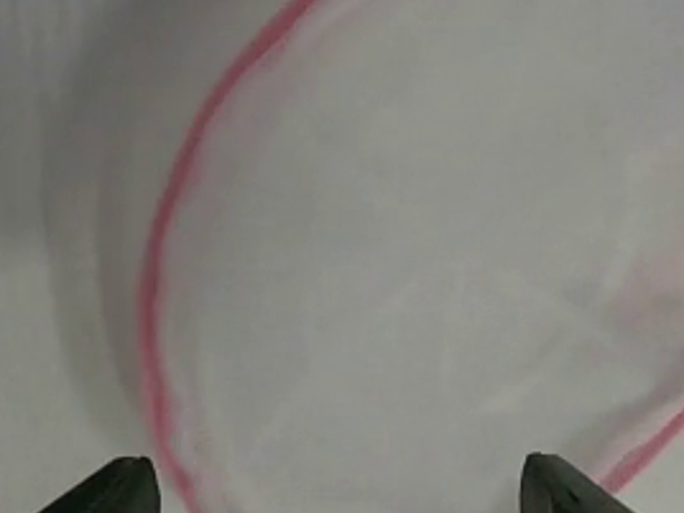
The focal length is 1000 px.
Input: For the log: distance between the spot at pixel (590, 93) and the spot at pixel (116, 333)?
1: 1.4 in
2: 8.0 in
3: 4.5 in
4: 2.5 in
Output: 3: 4.5 in
Input: Where along the depth axis is the spot at pixel (116, 333), counting from the camera?
1: 7.7 in
2: 12.4 in
Output: 1: 7.7 in
Input: Please give distance of the spot at pixel (335, 172) from the spot at pixel (31, 350).
1: 2.7 in
2: 1.4 in
Output: 1: 2.7 in
Input: From where this photo was taken, how far away is the spot at pixel (335, 172)?
1: 3.8 in
2: 7.9 in
Output: 2: 7.9 in
Input: Could you estimate how far the spot at pixel (70, 450) is from the camera?
1: 15.5 in
2: 30.4 in
3: 59.6 in
4: 7.9 in
Output: 4: 7.9 in
